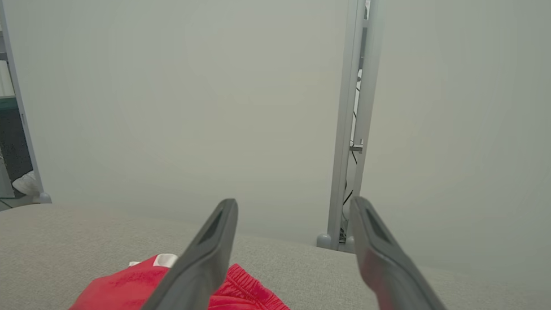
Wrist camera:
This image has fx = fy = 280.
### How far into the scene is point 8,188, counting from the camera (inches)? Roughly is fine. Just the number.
49

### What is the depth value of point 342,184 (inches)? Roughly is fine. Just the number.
27

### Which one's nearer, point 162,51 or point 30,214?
point 30,214

